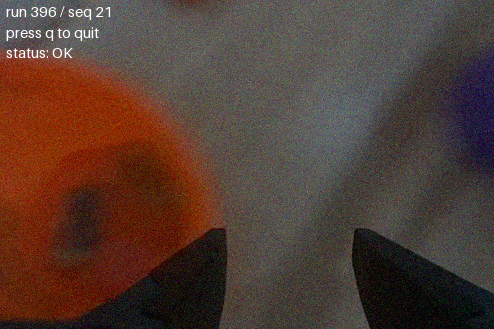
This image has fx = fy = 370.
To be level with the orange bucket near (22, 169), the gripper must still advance 4 inches.
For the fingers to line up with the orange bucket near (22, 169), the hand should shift 6 inches to the left.
